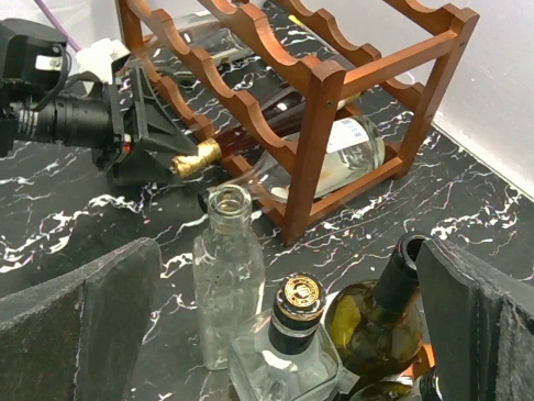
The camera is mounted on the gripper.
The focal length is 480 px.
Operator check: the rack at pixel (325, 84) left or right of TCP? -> right
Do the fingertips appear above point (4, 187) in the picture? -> no
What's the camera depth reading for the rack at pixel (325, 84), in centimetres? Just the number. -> 41.0
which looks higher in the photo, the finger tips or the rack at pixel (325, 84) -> the rack at pixel (325, 84)
